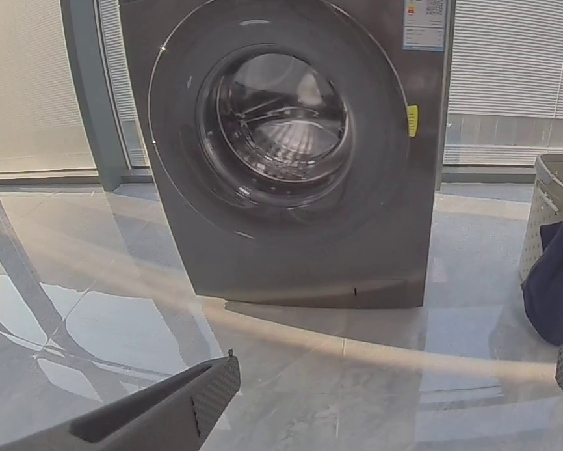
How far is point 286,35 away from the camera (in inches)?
20.00

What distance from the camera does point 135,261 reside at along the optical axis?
114.3 centimetres

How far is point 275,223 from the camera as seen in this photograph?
722 millimetres

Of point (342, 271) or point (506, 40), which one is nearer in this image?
point (342, 271)

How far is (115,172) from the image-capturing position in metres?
1.65

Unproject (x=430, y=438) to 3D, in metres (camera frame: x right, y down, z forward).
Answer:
(0.241, 0.396, 0.523)

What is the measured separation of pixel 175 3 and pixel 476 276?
3.085ft

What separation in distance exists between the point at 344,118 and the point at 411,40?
173mm

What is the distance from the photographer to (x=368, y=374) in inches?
26.35

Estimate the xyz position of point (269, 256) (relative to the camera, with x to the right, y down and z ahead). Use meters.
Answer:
(-0.028, 0.068, 0.779)

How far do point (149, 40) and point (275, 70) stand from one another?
9.72 inches

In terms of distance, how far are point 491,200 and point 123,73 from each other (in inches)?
66.03

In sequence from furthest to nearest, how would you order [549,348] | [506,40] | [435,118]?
[506,40], [549,348], [435,118]

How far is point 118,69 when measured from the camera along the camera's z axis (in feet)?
4.78

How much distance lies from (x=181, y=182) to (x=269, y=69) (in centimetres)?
30.6

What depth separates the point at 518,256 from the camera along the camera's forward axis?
33.35 inches

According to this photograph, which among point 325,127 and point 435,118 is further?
point 325,127

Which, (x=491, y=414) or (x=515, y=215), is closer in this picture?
(x=491, y=414)

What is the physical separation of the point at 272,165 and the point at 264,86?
15.1cm

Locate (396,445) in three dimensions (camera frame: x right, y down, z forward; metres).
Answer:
(0.178, 0.401, 0.532)

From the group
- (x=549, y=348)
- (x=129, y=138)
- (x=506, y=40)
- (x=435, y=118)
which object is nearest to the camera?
(x=435, y=118)

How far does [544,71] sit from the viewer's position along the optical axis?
0.99 metres

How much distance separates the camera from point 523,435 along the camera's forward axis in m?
0.46
